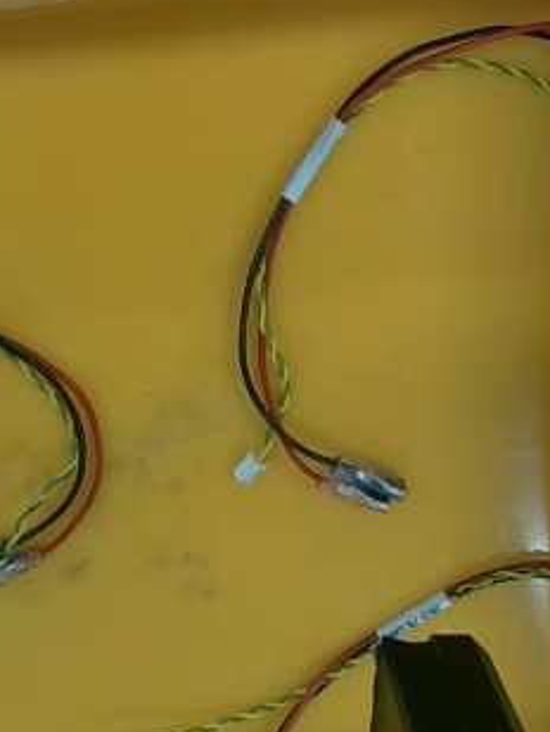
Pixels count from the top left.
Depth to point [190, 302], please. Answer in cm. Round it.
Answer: 25 centimeters.
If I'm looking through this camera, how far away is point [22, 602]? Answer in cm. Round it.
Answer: 28 centimeters.
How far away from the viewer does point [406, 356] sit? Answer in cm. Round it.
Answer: 26 centimeters.
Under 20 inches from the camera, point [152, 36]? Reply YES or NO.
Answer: YES.
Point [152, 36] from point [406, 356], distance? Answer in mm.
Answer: 110 millimeters.
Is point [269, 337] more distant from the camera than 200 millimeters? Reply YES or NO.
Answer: YES.
